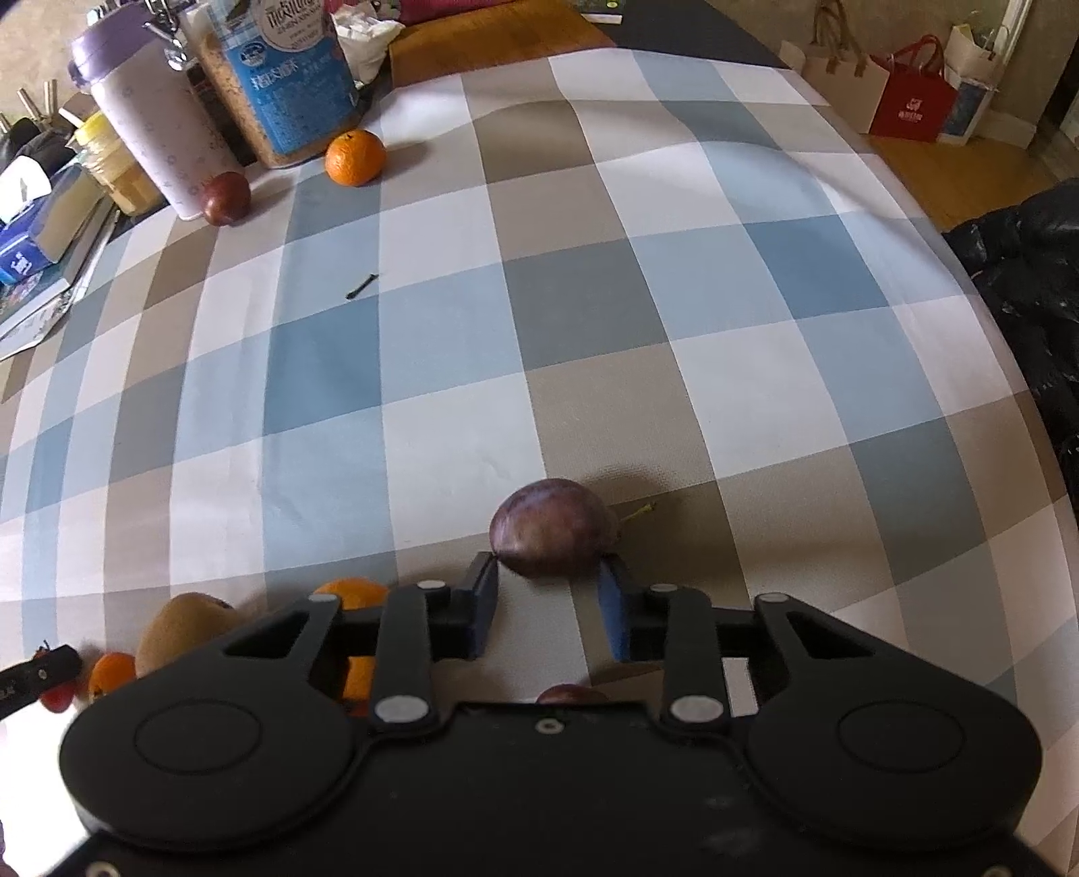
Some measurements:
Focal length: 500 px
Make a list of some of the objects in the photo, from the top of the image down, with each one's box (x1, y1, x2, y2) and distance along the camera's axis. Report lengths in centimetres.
- orange fruit: [324, 129, 386, 186]; 25.4 cm
- brown kiwi: [135, 593, 245, 677]; 14.4 cm

